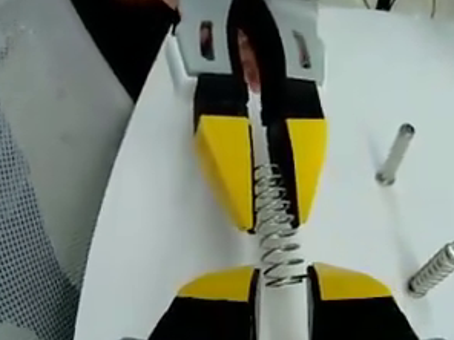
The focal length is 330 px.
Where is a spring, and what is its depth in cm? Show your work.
Pixel: (275, 222)
Edge pixels: (255, 229), (293, 221)
Size in the image = √((293 − 255)² + (229 − 221)²) = 39 px
Real size ≈ 1.5 cm
Distance = focal length × real size ÷ size in the image = 330 × 1.5 ÷ 39 = 12.7 cm
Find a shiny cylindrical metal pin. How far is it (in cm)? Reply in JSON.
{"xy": [451, 255], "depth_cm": 14.9}
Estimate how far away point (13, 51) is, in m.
0.178
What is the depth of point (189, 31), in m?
0.151
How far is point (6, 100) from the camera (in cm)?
17.1
